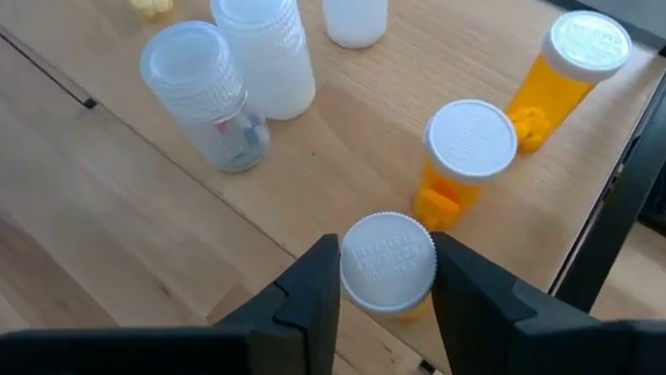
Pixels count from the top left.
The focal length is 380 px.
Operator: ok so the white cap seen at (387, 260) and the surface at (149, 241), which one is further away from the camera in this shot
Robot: surface at (149, 241)
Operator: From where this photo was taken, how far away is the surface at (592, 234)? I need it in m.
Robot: 0.126
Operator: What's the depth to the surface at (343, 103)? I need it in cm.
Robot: 19.1
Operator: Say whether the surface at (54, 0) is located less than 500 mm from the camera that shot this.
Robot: Yep
